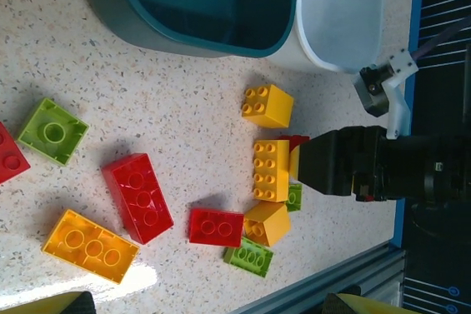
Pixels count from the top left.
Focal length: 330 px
Determine whether the red brick at (138, 196) lies to the right or left of the gripper in image coordinates.
left

The yellow brick at (89, 245) is the goal: which vertical direction on screen gets the red brick at (138, 196) there?
down

Say left or right: where is the gripper relative to the yellow brick at (89, 245) in the picture?
right

